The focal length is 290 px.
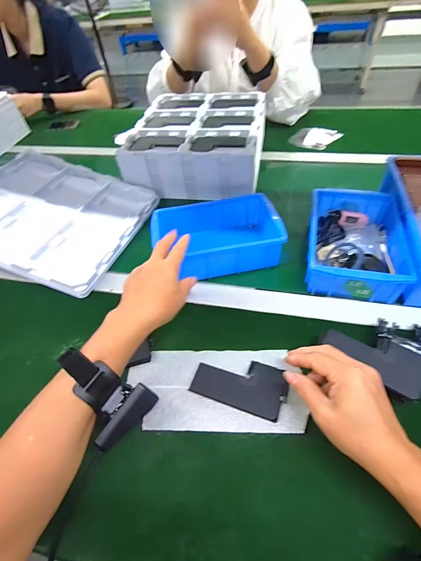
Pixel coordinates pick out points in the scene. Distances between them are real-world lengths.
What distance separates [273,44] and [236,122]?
1.319 feet

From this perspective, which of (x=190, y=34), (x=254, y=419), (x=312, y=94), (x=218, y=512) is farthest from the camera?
(x=312, y=94)

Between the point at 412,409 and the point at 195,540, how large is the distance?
0.937 ft

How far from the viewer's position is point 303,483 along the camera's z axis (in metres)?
0.292

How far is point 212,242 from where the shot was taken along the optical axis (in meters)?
0.548

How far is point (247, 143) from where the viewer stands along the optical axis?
580 millimetres

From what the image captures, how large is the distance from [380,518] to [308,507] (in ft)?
0.203

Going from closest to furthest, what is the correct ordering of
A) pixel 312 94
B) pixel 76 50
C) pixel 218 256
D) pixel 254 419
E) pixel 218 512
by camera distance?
pixel 218 512, pixel 254 419, pixel 218 256, pixel 312 94, pixel 76 50

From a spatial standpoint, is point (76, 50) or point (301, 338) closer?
point (301, 338)

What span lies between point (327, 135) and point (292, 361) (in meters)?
0.679

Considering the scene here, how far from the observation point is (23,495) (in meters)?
0.232

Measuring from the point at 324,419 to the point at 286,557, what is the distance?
0.128 m

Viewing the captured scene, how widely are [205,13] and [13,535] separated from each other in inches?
38.69

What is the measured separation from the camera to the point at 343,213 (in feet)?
1.695

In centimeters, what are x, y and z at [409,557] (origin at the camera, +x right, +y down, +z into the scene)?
(16.1, 22.4, 23.6)

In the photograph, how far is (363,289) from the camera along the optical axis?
0.413m

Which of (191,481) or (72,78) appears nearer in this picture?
(191,481)

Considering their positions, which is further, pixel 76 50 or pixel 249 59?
pixel 76 50

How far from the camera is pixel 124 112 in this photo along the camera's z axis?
102.7 centimetres

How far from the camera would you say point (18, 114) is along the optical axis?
2.869ft

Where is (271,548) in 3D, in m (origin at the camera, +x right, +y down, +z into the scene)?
(0.055, 0.245, 0.266)

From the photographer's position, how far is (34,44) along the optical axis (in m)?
1.002

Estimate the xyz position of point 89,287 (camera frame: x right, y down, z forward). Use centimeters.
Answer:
(-19.3, 1.0, 46.5)
